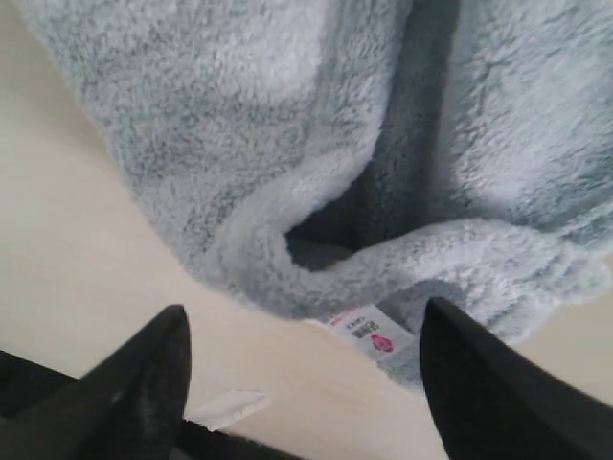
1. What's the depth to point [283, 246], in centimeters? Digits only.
13
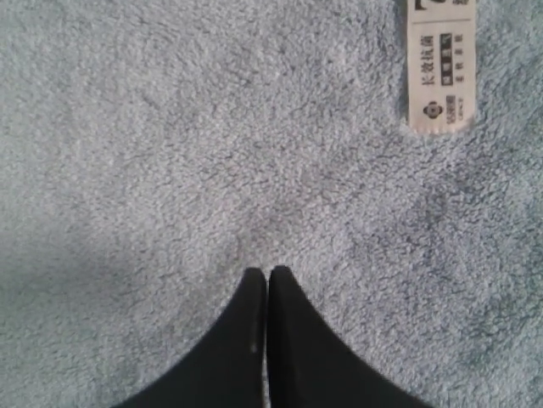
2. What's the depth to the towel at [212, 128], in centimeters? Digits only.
15
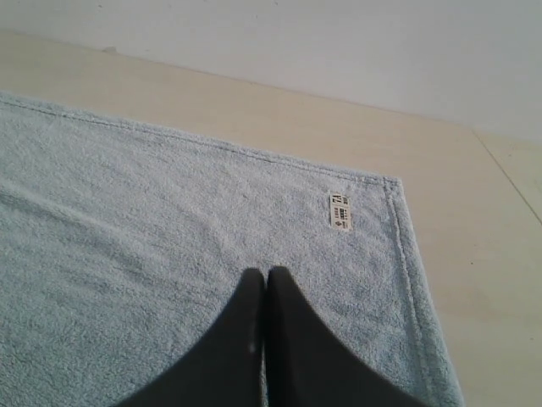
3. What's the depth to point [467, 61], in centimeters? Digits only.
61
